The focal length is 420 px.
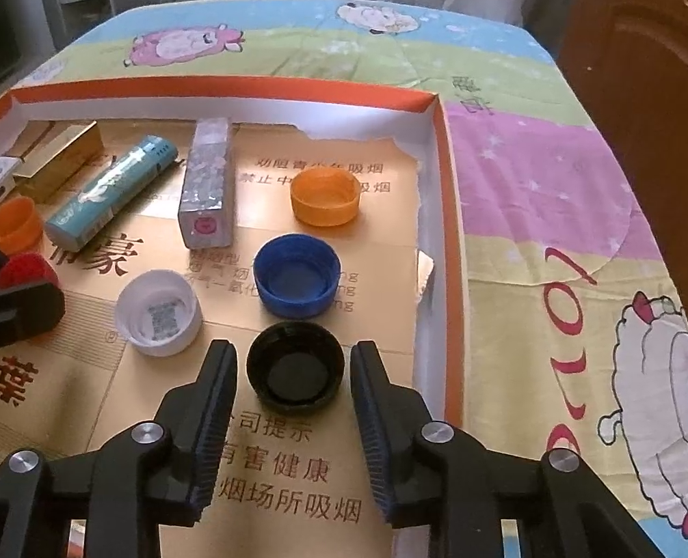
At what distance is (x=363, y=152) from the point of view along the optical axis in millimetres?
214

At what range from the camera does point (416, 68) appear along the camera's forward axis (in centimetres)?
30.3

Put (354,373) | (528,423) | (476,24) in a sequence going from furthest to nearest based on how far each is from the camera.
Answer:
(476,24) → (528,423) → (354,373)

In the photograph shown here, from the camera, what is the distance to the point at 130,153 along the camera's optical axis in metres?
0.19

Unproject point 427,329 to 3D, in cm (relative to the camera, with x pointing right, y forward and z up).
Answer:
(3.0, 15.2, -1.9)

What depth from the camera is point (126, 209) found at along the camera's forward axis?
0.18 meters

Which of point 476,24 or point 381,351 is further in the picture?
point 476,24

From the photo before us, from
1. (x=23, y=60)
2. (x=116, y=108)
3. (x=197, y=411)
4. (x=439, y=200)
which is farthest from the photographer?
(x=23, y=60)

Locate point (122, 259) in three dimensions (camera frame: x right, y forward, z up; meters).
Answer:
(-0.093, 0.161, 0.007)

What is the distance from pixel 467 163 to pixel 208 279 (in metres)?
0.15

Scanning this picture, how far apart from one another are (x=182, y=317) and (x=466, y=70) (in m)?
0.30

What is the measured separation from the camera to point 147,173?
0.612ft

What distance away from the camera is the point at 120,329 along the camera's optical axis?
0.13 m

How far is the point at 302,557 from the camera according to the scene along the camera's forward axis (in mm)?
104

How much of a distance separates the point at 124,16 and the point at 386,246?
498mm

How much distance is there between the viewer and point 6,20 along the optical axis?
1617 millimetres

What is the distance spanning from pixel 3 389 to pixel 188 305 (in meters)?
0.09

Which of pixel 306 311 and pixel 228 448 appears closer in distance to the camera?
pixel 228 448

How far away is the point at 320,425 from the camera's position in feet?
0.43

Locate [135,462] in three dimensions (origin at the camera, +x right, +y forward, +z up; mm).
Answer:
(-38, 67, -35)

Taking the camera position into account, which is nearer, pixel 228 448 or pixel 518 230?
pixel 228 448

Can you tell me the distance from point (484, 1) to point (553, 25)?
0.950 ft

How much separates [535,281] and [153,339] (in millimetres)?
159
